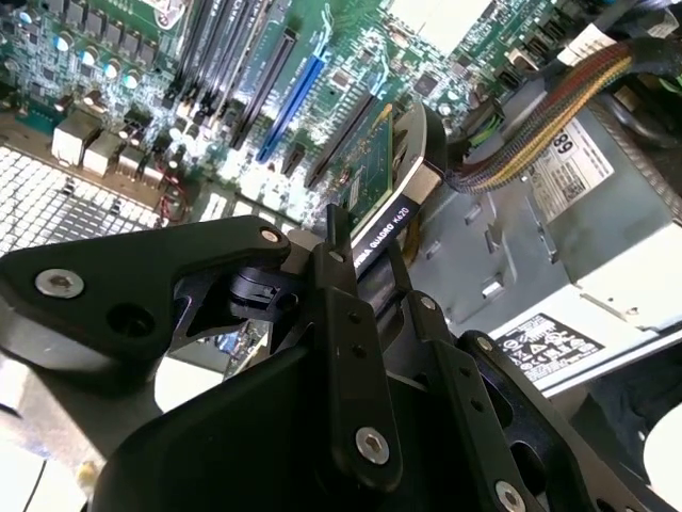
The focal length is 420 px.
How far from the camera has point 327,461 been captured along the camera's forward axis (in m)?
0.060

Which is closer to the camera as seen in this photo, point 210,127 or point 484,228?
point 484,228

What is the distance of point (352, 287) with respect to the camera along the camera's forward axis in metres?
0.107

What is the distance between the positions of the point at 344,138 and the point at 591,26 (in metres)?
0.154

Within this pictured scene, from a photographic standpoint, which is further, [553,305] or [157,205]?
[157,205]

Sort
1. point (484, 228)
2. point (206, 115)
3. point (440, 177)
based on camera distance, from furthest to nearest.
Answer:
1. point (206, 115)
2. point (484, 228)
3. point (440, 177)

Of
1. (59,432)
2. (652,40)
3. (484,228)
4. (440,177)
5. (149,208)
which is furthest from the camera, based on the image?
(149,208)

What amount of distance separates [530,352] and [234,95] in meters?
0.239

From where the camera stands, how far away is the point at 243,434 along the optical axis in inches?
2.50

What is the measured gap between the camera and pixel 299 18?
24.6 cm

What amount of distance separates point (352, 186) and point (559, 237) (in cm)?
11.0

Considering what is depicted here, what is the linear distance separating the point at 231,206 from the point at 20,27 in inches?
6.58

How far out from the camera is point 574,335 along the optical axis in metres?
0.208

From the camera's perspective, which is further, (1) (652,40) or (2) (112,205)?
(2) (112,205)

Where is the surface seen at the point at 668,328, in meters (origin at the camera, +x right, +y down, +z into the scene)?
(0.159, 0.035, 0.202)

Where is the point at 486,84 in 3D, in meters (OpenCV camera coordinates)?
(0.094, -0.109, 0.267)

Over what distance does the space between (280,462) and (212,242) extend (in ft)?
0.161

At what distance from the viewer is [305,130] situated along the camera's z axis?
0.296 metres

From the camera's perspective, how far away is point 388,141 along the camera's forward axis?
0.146 meters

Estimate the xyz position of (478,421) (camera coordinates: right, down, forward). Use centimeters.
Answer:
(2.6, 3.1, 7.9)

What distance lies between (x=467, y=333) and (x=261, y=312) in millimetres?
58

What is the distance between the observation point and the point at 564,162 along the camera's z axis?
21.9 centimetres

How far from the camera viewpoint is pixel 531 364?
229mm
